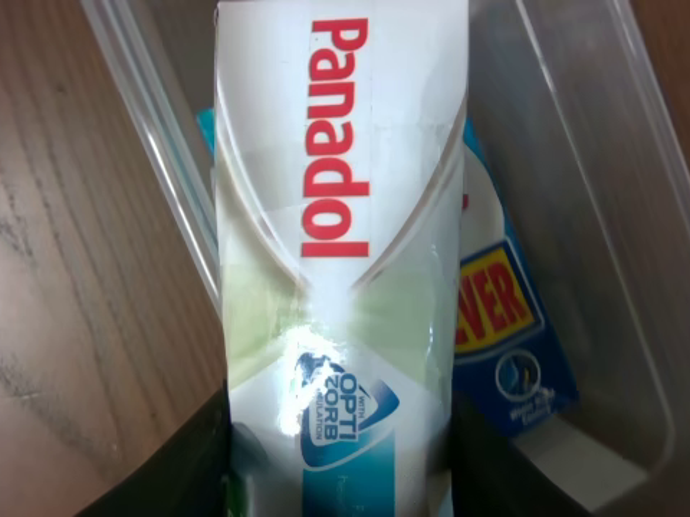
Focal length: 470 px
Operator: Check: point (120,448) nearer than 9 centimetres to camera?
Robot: nope
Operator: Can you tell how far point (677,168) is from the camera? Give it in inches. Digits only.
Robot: 9.8
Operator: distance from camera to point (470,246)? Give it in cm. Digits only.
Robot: 19.2
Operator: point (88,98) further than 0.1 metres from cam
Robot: yep
